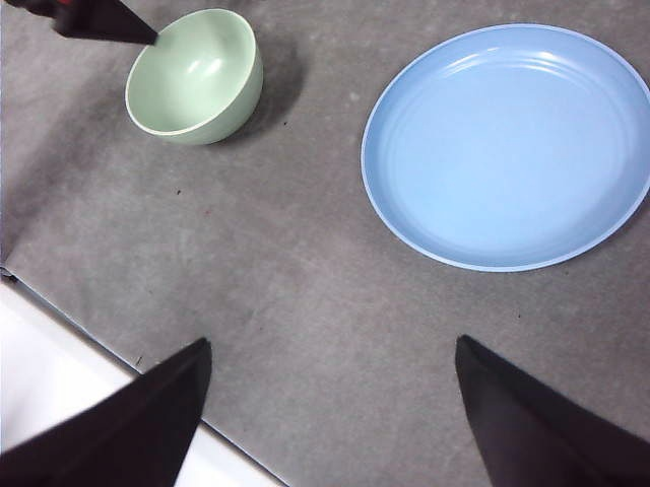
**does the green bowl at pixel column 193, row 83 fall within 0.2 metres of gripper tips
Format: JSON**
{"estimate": false}

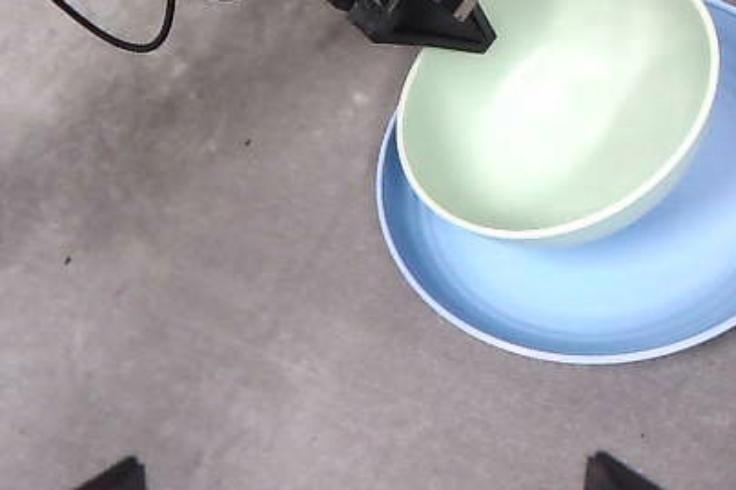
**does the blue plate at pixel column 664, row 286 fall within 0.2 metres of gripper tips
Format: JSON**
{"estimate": false}

